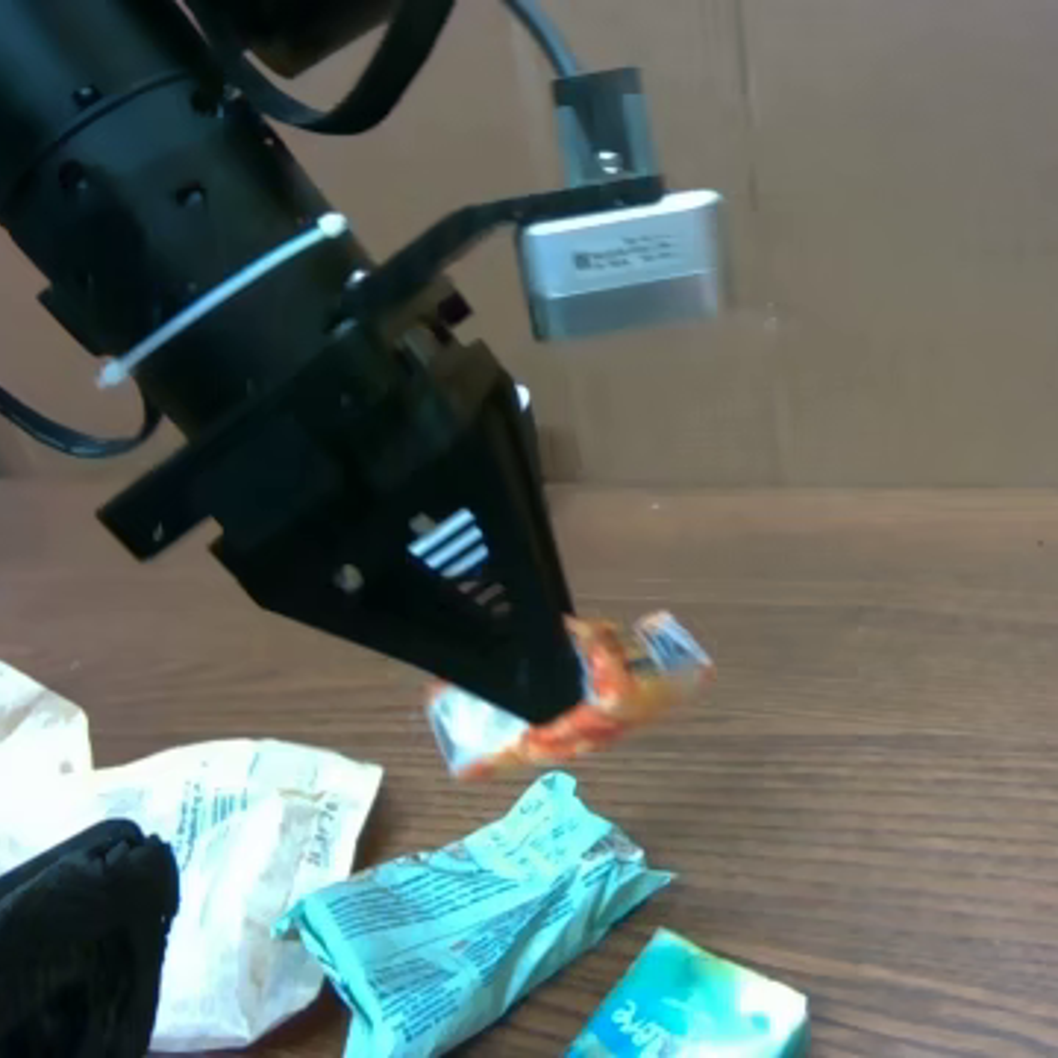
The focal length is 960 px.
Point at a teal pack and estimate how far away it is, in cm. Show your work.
Location: (692, 1003)
Edge pixels: (609, 993), (800, 993)
Size in pixels = 800 - 609 = 191 px
Physical size ~ 5.4 cm
Depth = focal length * physical size / size in pixels = 960 * 5.4 / 191 = 27.1 cm
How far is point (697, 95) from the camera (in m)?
0.564
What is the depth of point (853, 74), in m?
0.531
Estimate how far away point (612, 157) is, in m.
0.210
